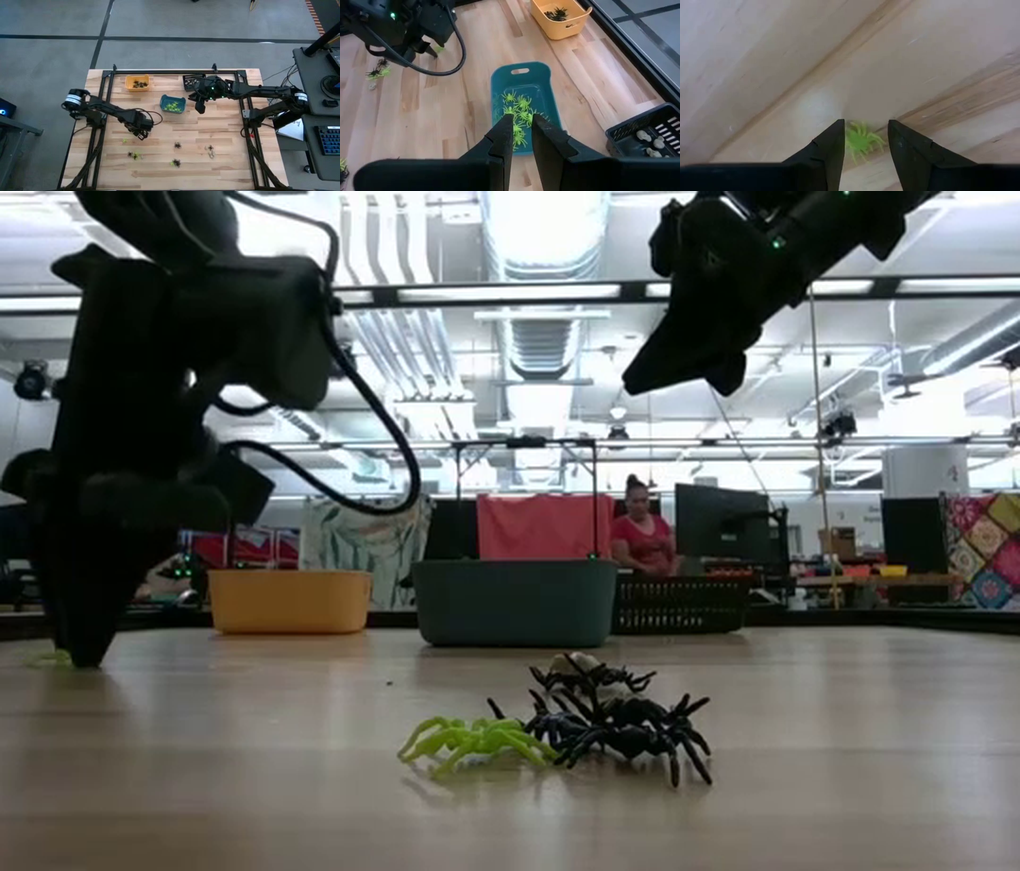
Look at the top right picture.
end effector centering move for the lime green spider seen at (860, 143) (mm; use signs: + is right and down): (-4, 13)
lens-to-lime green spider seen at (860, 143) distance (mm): 115
